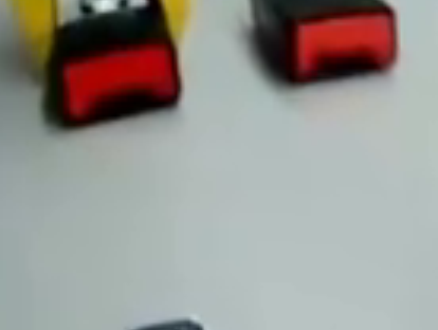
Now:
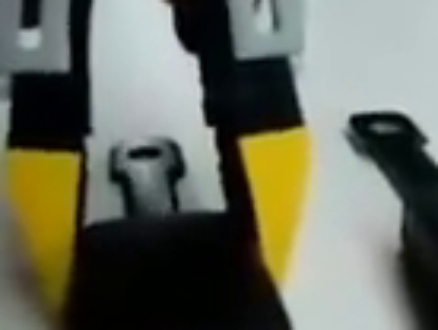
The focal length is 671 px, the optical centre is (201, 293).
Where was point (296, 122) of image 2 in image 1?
out of view
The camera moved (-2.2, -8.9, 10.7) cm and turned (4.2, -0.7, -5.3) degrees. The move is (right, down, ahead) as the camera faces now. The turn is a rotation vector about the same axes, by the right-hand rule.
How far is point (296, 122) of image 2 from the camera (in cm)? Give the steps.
Match in image 1: out of view, so can't triangulate
Estimated depth: about 18.6 cm
